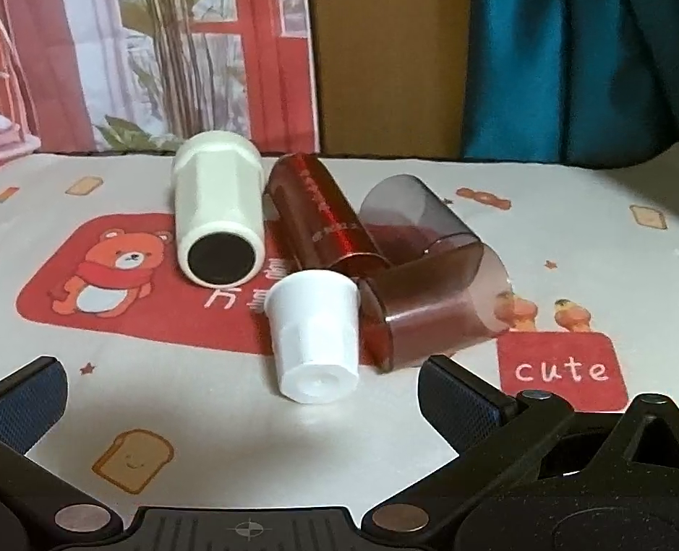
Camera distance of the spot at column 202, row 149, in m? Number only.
0.460

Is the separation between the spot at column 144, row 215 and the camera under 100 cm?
Yes.

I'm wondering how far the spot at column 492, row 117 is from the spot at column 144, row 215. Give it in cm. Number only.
40.4

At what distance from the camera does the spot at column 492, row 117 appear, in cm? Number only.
59.0

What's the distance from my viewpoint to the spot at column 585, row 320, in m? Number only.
0.390

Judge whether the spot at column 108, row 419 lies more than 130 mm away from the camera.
Yes.

